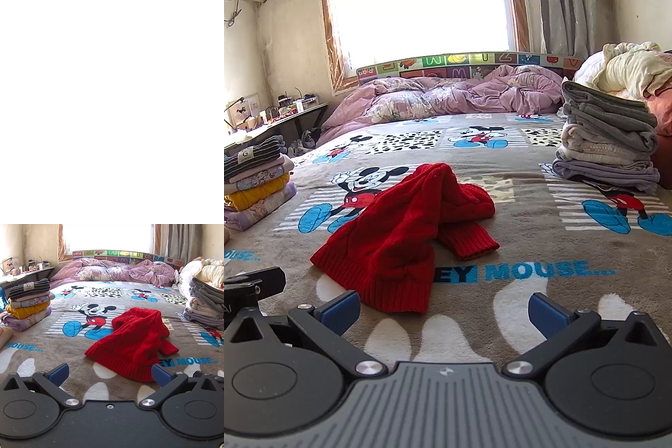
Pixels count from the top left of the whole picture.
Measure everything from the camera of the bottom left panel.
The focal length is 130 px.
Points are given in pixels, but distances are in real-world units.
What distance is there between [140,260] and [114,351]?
1767mm

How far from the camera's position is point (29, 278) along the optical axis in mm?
1764

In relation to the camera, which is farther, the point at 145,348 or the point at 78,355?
the point at 78,355

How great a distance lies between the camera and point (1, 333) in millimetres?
369

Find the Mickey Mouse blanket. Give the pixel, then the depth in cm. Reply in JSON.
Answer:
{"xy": [55, 344], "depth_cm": 40.3}

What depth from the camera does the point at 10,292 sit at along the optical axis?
0.392 meters

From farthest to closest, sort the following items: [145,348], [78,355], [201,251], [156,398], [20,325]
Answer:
[201,251], [20,325], [78,355], [145,348], [156,398]

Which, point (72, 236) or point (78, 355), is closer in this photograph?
point (78, 355)

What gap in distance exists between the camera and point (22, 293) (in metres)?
0.425

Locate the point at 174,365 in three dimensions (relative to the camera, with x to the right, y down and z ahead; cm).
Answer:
(18.8, 8.8, 34.7)

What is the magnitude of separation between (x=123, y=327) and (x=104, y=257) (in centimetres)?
169.4

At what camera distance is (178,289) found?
128.6cm

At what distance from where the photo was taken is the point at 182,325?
0.569m

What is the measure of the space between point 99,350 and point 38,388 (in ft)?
0.913

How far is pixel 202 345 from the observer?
429 mm

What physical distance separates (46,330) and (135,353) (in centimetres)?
37.0

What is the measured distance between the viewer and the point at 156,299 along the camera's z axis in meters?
0.883

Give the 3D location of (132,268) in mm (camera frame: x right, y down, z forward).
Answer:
(291, -927, 1569)
